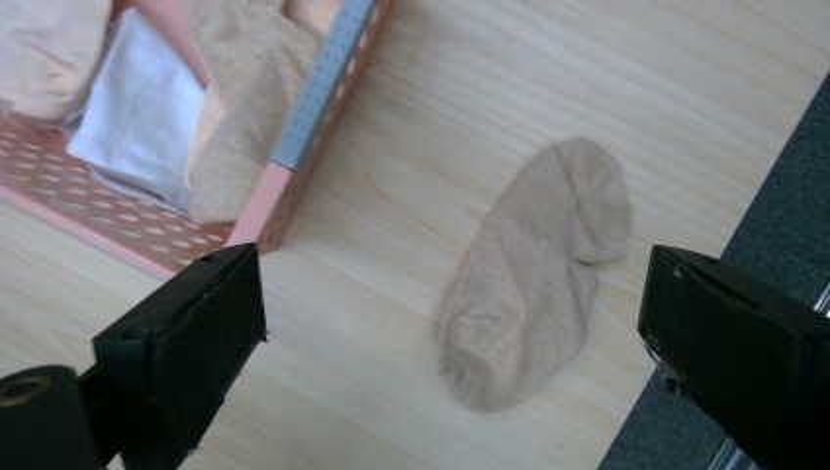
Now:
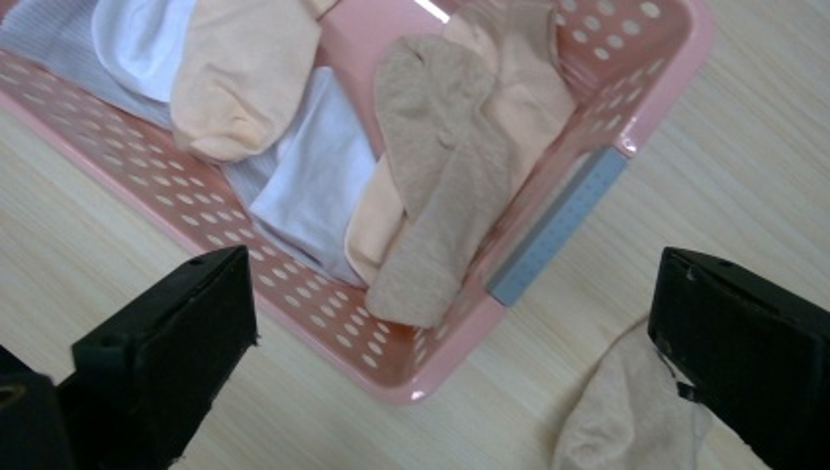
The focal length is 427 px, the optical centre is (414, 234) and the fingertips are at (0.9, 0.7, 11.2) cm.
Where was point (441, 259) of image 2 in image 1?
[245, 150]
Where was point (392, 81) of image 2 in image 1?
[197, 8]
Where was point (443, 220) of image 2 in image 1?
[244, 115]
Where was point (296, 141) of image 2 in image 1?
[103, 78]
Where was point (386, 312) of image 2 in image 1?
[202, 214]
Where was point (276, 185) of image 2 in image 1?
[90, 123]
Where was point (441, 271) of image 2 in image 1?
[246, 161]
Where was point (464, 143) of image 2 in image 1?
[272, 48]
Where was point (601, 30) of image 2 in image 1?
out of view
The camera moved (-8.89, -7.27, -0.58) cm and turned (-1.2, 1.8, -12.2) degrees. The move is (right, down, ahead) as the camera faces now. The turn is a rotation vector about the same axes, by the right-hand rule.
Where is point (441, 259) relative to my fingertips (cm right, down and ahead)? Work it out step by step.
Same point in image 1: (245, 150)
Lens distortion: small
Without the rotation = (245, 150) rotated by (1.2, -1.8, 12.2) degrees = (251, 104)
Parallax in x = 251 - 441 = -190 px
Pixels from centre = 251 - 414 = -163 px
Depth = (focal length * move right - pixels from centre * move ahead) / parallax = (427 * (-8.89) - (-163) * (-0.58)) / (-190) = (-3796.03 - 94.54) / (-190) = -3890.57 / (-190) = 20.5 cm
Right of the camera = (x - centre x) * depth / focal length = (441 - 414) * 20.5 / 427 = 1.3 cm
Down from the camera = (y - centre y) * depth / focal length = (259 - 234) * 20.5 / 427 = 1.2 cm
Offset = (right, down, depth) - fingertips = (1.3, 1.2, 20.5) - (0.9, 0.7, 11.2) = (0.4, 0.5, 9.3) cm
Would closing now pinch that exact spot? no
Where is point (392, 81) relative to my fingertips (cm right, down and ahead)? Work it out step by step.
Same point in image 1: (197, 8)
Lens distortion: small
Without the rotation = (197, 8) rotated by (1.2, -1.8, 12.2) degrees = (233, -51)
Parallax in x = 233 - 392 = -159 px
Pixels from centre = 233 - 414 = -181 px
Depth = (focal length * move right - pixels from centre * move ahead) / parallax = (427 * (-8.89) - (-181) * (-0.58)) / (-159) = (-3796.03 - 104.98) / (-159) = -3901.01 / (-159) = 24.5 cm
Right of the camera = (x - centre x) * depth / focal length = (392 - 414) * 24.5 / 427 = -1.3 cm
Down from the camera = (y - centre y) * depth / focal length = (81 - 234) * 24.5 / 427 = -8.8 cm
Offset = (right, down, depth) - fingertips = (-1.3, -8.8, 24.5) - (0.9, 0.7, 11.2) = (-2.2, -9.5, 13.3) cm
Would closing now pinch that exact spot? no
